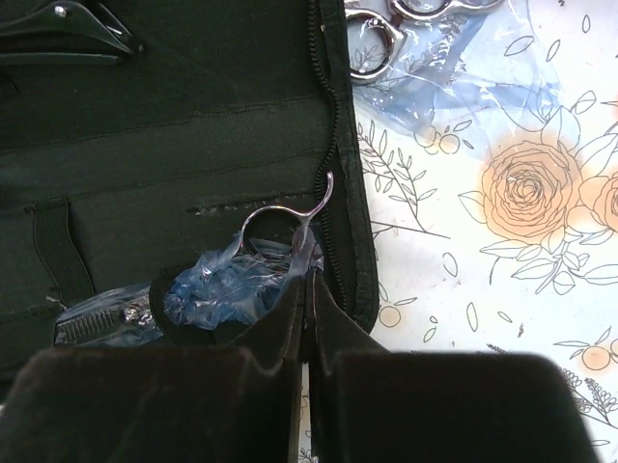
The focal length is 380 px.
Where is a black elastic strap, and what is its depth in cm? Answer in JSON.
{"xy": [56, 251], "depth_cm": 16.0}
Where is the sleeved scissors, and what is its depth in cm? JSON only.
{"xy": [393, 39], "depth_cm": 15.0}
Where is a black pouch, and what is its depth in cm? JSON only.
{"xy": [136, 163], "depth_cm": 15.5}
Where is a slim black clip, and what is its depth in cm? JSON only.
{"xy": [84, 18], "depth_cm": 13.3}
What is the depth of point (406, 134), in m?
0.154
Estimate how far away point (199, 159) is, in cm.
15.5
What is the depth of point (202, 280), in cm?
14.8
